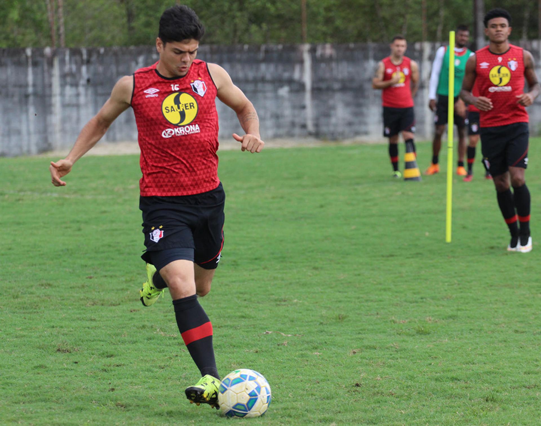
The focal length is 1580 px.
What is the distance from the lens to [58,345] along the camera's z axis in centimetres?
973

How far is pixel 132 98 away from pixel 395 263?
6881 millimetres

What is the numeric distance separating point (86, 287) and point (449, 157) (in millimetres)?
5337

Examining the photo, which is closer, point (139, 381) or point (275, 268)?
point (139, 381)

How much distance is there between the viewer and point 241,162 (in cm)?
3619

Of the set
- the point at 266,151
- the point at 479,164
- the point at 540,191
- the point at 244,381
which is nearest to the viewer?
the point at 244,381

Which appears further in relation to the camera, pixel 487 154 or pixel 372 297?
pixel 487 154

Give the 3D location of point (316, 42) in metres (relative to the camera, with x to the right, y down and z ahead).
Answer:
(1.86, -6.85, 63.31)

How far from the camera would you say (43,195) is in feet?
83.2

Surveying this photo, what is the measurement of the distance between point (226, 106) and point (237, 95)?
35.4 meters

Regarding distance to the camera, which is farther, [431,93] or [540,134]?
[540,134]

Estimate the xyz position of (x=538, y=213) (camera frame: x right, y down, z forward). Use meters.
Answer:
(3.49, 0.01, 20.58)

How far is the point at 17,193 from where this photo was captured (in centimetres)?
2577

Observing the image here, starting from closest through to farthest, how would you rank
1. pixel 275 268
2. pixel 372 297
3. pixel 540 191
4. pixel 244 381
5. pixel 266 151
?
pixel 244 381, pixel 372 297, pixel 275 268, pixel 540 191, pixel 266 151

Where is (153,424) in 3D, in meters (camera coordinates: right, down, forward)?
(-0.52, 0.95, 7.06)

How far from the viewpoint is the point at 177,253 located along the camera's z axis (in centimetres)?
812

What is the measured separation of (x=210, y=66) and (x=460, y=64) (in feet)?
58.8

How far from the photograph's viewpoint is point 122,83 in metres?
8.56

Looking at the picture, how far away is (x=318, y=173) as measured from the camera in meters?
30.9

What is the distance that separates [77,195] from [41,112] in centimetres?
1835

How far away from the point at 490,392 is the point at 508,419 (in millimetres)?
763

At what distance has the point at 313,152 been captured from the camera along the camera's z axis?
40281 mm

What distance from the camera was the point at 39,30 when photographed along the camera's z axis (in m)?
57.3
